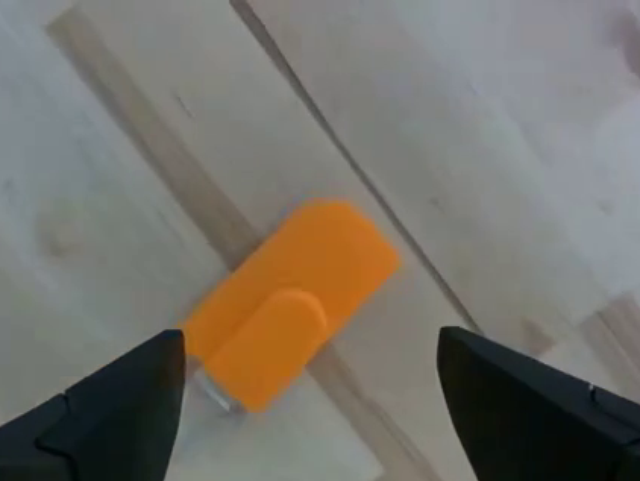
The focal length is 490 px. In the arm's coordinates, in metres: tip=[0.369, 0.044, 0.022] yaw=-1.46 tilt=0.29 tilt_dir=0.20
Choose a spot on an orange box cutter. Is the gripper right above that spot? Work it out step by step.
Orange box cutter: pixel (279, 308)
Spot straight below the gripper: (316, 332)
Gap right in the image: about -0.009 m
Gap up in the image: about 0.006 m
Image right, in the arm's axes = (cos(yaw), sin(yaw)) = (cos(-1.46), sin(-1.46)) = (0.111, -0.994)
Image up, in the arm's axes = (-sin(yaw), cos(yaw)) = (0.994, 0.111)
Move = gap right * image right + gap up * image up = -0.009 * (0.111, -0.994) + 0.006 * (0.994, 0.111) = (0.005, 0.010) m
Target = tip + move = (0.369, 0.044) + (0.005, 0.010) = (0.374, 0.054) m
Distance to move = sqrt(0.005^2 + 0.010^2) = 0.011 m
Lined up (within 0.02 m)? 0.011 < 0.02, so yes
